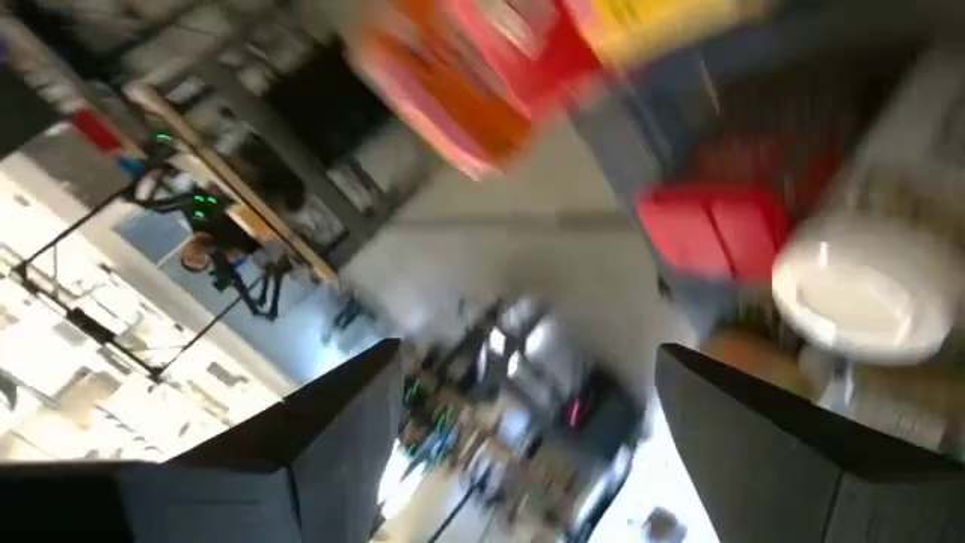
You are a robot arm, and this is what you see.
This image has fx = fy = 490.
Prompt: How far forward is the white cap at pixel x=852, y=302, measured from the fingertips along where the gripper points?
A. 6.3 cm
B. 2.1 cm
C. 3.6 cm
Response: C

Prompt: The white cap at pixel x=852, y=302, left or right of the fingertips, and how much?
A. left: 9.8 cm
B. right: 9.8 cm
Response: B

